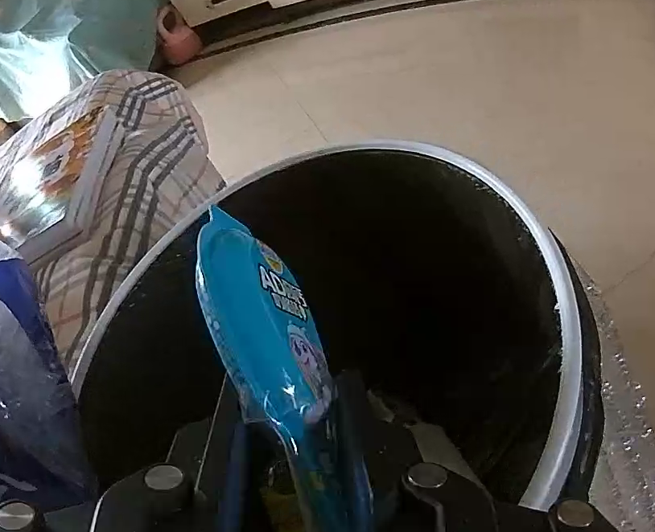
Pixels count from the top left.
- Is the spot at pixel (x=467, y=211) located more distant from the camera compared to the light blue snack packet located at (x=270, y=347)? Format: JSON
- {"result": true}
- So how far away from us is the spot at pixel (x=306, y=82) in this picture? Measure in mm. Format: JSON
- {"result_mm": 1401}
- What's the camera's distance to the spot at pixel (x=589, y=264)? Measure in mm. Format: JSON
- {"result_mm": 670}
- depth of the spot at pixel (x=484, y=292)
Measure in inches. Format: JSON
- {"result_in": 7.7}
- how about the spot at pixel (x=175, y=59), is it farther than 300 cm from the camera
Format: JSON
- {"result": false}
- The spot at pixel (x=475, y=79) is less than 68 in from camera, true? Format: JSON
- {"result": true}
